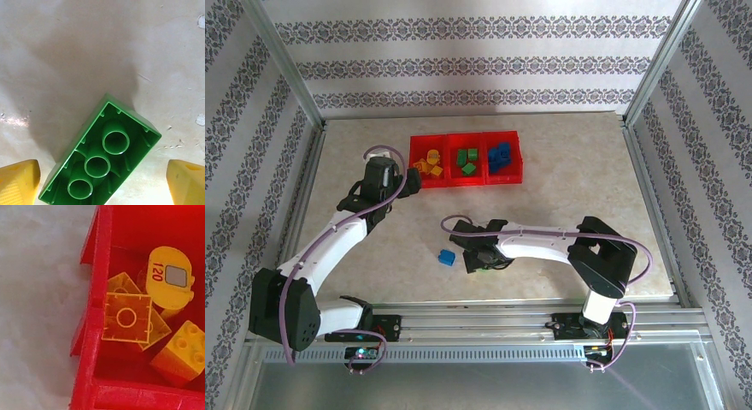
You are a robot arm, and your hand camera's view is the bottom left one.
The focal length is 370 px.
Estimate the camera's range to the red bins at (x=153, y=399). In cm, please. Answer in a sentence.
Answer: The camera is separated from the red bins at (x=153, y=399) by 24.5 centimeters.
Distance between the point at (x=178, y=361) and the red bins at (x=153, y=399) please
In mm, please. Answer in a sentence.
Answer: Going straight from the point at (x=178, y=361) to the red bins at (x=153, y=399) covers 39 millimeters.
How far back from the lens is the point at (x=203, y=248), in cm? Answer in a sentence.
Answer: Measured from the camera, the point at (x=203, y=248) is 33.7 centimeters away.
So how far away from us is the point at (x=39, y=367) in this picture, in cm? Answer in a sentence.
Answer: Relative to the camera, the point at (x=39, y=367) sits at a depth of 27.7 centimeters.
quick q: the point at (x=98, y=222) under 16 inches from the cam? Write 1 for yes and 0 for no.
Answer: 1
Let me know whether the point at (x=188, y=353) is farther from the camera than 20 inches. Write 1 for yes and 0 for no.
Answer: 0
